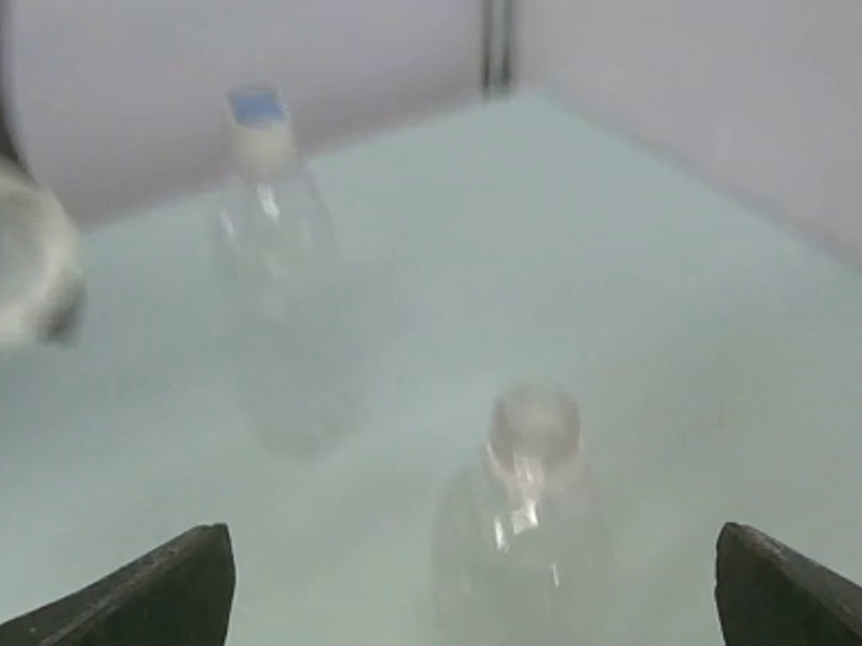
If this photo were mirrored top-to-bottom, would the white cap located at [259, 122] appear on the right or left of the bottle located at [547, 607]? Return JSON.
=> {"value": "left"}
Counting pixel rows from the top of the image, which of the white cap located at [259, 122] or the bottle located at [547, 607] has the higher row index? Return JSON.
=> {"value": "the bottle"}
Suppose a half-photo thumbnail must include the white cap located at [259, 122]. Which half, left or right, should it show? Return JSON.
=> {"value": "left"}
